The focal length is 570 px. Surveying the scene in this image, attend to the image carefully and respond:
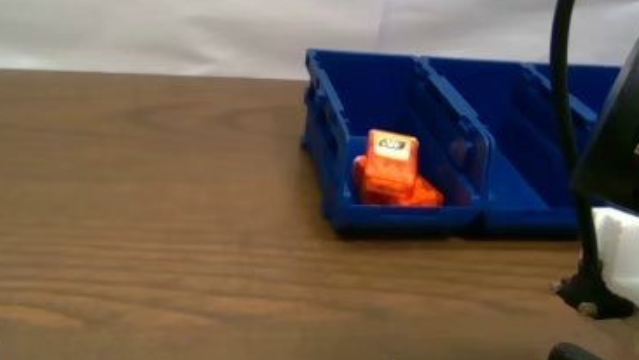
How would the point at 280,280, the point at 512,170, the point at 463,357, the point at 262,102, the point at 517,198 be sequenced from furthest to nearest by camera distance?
the point at 262,102 > the point at 512,170 > the point at 517,198 > the point at 280,280 > the point at 463,357

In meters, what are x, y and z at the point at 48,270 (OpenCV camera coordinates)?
(-0.166, 0.055, 0.331)

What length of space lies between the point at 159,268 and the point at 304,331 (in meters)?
0.099

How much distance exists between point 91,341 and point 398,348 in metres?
0.169

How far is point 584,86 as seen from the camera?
54.0 centimetres

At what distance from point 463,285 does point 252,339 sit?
0.481 feet

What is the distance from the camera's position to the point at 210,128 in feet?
1.665

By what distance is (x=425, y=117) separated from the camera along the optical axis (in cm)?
46.0

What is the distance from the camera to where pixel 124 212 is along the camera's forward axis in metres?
0.388

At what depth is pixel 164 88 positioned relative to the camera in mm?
562

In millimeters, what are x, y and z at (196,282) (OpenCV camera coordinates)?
(-76, 63, 343)

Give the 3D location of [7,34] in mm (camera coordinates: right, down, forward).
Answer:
(-314, -147, 535)

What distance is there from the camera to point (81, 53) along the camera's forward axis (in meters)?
0.559

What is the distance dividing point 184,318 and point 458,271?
0.184 meters

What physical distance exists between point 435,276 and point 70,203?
256 mm

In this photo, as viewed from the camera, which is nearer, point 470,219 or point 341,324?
point 341,324

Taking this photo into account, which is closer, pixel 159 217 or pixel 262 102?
pixel 159 217

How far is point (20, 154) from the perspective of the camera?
1.403 feet

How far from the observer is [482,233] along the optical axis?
1.374 feet

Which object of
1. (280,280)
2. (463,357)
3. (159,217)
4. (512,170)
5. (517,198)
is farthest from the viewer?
(512,170)

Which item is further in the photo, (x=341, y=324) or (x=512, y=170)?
(x=512, y=170)

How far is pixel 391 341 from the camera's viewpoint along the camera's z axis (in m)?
0.330

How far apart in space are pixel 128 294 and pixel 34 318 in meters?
0.053
